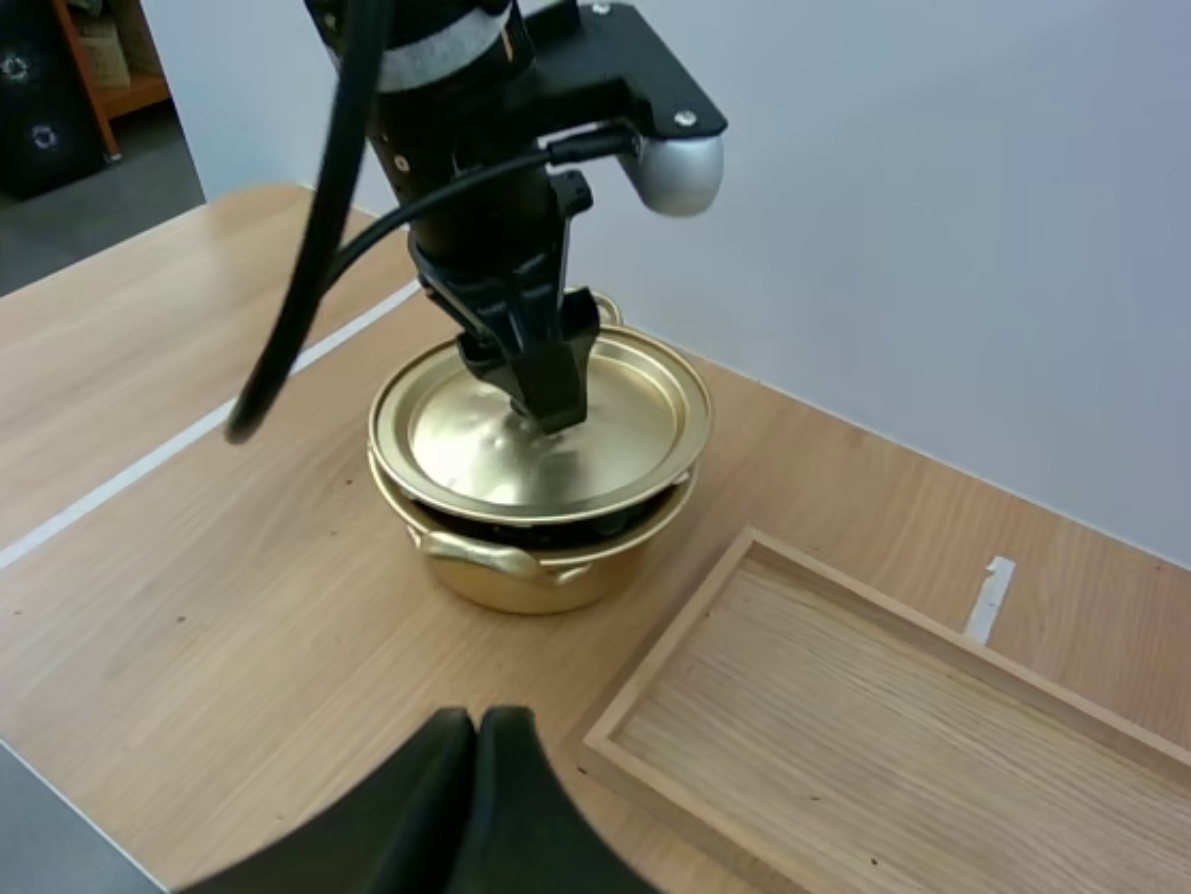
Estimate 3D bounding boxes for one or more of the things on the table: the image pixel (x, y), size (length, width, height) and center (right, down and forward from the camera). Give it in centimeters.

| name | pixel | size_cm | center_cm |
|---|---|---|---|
| gold metal pot | [496, 577] | [14.2, 4.0, 7.4] | [-3.1, 6.3, 39.5] |

